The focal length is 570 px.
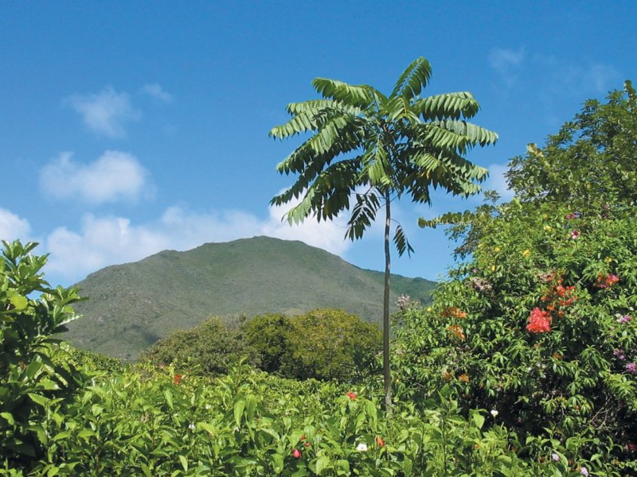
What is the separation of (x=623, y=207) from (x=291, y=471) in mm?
8790

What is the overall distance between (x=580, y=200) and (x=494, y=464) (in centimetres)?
979

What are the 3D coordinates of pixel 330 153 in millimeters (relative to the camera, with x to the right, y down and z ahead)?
(232, -1613, 10923)

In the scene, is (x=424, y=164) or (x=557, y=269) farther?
(x=424, y=164)

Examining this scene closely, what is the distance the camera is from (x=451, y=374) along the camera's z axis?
292 inches

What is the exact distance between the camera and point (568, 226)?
8.81 meters

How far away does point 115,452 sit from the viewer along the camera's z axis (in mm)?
3156

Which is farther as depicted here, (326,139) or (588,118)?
(588,118)

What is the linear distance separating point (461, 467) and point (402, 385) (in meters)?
5.05

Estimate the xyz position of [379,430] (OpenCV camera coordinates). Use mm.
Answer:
(340, 1075, 3221)

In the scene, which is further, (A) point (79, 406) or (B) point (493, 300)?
(B) point (493, 300)

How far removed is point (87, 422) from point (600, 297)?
20.8 feet

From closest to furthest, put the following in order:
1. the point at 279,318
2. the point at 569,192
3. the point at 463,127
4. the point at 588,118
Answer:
1. the point at 463,127
2. the point at 569,192
3. the point at 588,118
4. the point at 279,318

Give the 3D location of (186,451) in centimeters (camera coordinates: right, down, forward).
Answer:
(-73, 118, 316)

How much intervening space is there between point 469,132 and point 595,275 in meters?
4.57

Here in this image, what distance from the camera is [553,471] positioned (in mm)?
3249

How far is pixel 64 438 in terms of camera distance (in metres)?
3.06

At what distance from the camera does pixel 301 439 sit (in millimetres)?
2985

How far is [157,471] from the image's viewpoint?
10.1 feet

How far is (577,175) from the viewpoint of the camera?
12725mm

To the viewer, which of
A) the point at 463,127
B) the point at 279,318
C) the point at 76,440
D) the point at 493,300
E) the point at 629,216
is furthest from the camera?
the point at 279,318

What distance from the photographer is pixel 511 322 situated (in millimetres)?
7609

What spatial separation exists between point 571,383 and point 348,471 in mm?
4705
